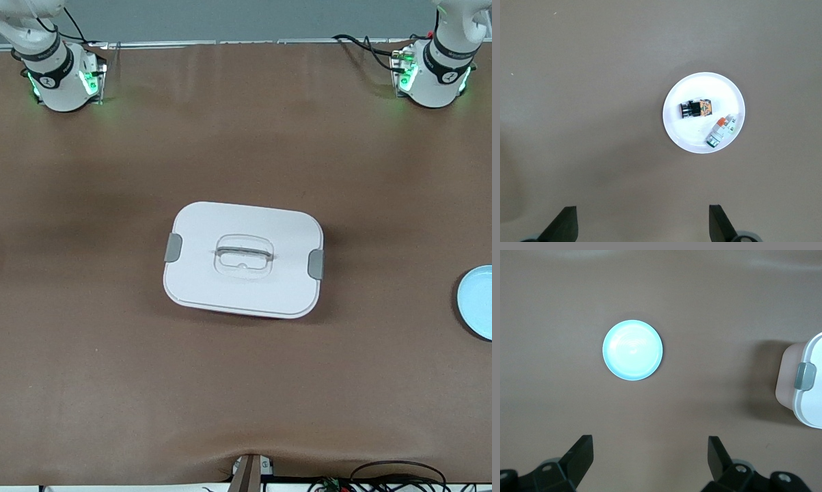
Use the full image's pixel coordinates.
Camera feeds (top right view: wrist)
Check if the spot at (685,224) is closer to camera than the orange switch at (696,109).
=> No.
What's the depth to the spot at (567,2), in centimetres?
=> 47.6
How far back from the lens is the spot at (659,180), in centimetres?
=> 55.6
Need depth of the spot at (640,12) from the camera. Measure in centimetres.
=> 48.2
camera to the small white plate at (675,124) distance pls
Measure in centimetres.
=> 52.3
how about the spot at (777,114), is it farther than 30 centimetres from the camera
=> Yes.
